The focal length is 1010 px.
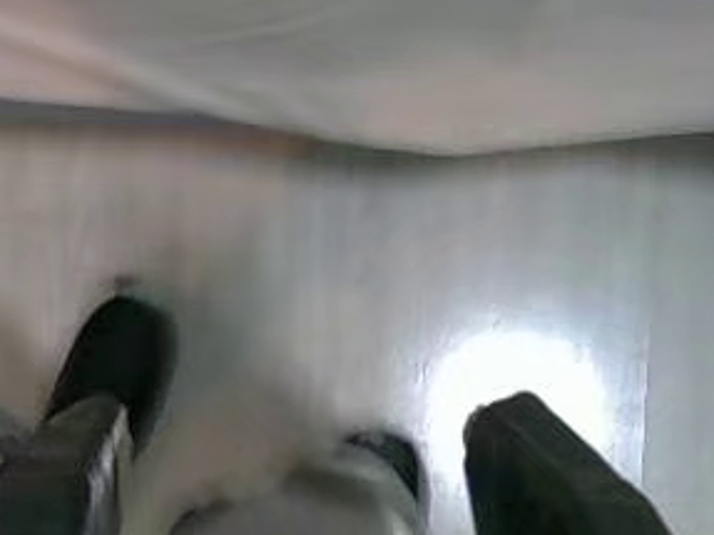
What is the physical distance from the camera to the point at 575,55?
0.349 metres

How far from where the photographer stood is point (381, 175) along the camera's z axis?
0.627 m

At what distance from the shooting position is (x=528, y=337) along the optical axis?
0.620 m

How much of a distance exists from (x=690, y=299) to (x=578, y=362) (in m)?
0.072

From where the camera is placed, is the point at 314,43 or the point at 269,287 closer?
the point at 314,43

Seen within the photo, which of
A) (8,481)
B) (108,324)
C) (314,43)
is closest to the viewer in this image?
(8,481)

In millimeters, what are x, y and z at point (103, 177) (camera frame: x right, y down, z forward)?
(-160, -56, 627)

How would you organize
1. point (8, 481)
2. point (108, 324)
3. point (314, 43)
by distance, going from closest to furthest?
point (8, 481), point (314, 43), point (108, 324)

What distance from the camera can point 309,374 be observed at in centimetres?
62.0

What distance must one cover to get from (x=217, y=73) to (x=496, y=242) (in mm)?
286

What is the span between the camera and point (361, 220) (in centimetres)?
62.5

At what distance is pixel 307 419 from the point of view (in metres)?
0.617

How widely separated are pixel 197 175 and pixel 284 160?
5.5cm

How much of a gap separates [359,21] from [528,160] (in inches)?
12.51

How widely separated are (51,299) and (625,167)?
0.356 metres

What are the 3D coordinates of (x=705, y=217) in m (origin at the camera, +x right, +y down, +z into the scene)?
(0.198, -0.028, 0.625)

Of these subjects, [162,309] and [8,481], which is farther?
[162,309]

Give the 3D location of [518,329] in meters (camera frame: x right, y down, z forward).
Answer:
(0.093, 0.038, 0.620)

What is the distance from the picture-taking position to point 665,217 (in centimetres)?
62.5

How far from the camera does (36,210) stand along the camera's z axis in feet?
2.055

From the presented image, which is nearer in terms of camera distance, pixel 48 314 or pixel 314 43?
pixel 314 43

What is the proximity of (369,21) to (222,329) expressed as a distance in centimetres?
33.1

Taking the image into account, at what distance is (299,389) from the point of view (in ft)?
2.034
